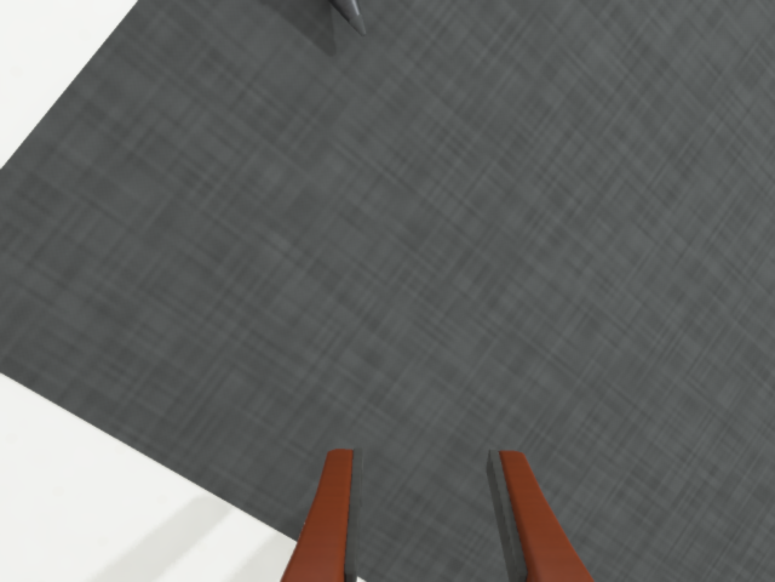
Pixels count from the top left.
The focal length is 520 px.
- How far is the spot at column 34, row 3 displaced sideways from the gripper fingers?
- 9.5 centimeters left
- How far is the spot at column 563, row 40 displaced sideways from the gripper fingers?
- 4.5 centimeters right
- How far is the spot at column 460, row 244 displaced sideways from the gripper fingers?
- 1.3 centimeters right
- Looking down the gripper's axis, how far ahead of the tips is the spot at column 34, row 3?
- 5.2 centimeters
